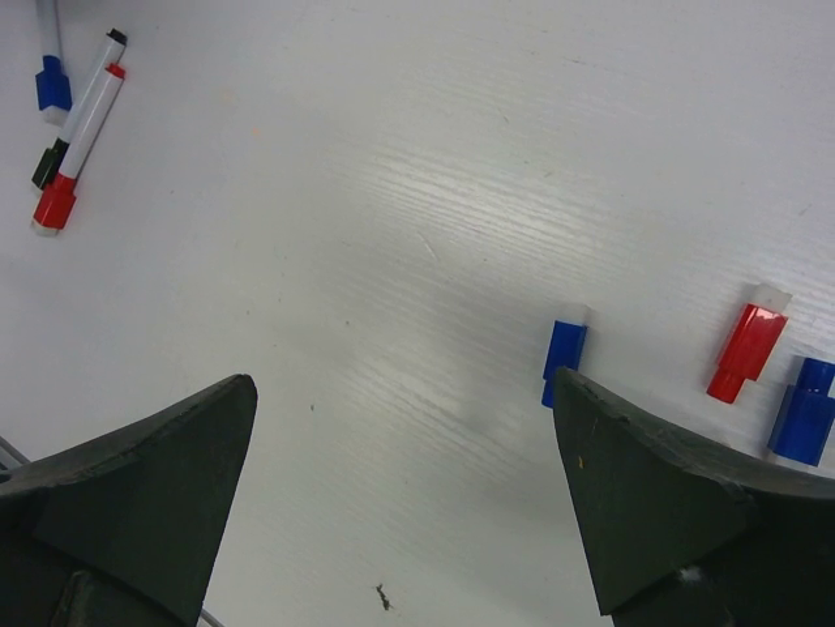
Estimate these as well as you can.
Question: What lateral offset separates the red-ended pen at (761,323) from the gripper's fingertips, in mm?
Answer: Maybe 114 mm right.

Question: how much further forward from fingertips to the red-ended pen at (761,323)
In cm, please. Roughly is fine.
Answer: Around 2 cm to go.

